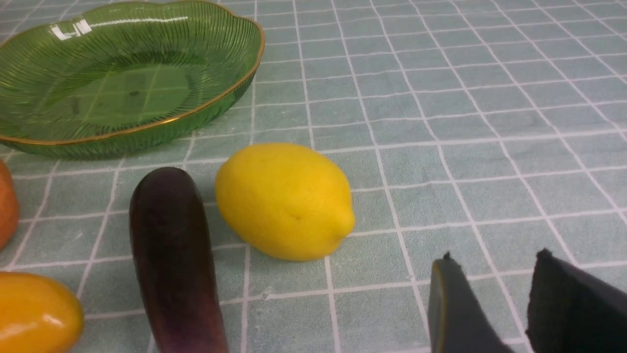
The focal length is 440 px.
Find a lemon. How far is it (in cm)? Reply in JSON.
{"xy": [283, 201], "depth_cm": 23.3}
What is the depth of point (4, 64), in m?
0.40
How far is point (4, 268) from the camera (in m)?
0.28
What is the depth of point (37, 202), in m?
0.32
